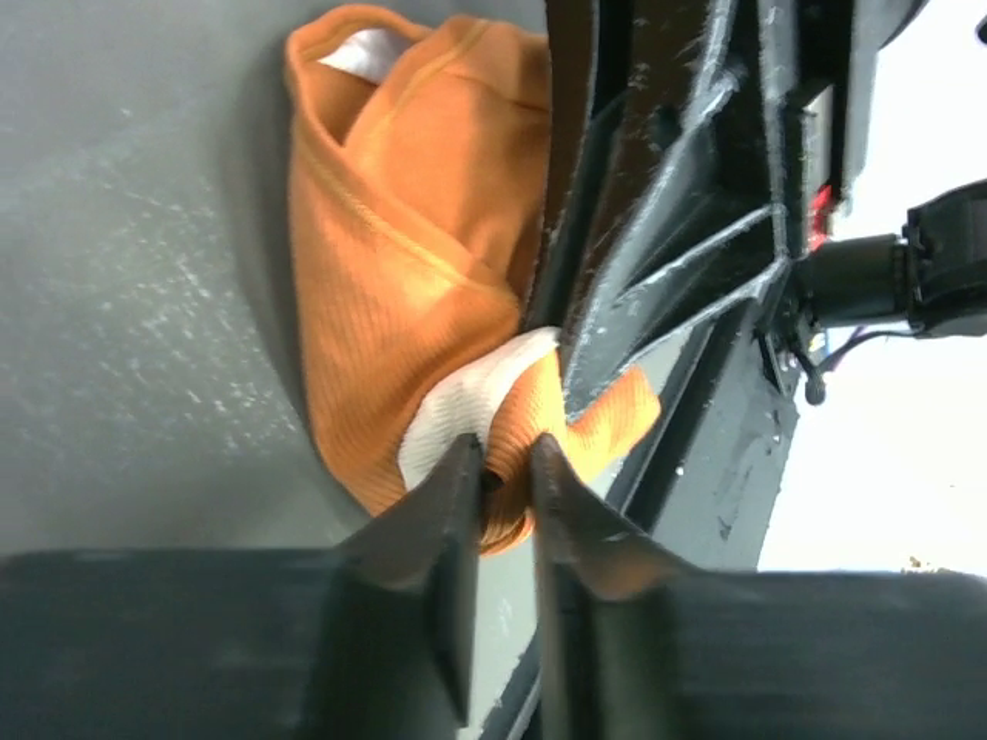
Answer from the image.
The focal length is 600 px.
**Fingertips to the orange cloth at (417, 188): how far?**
0.069 m

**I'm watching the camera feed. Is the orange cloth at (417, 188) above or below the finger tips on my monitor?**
above

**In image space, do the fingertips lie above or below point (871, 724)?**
above

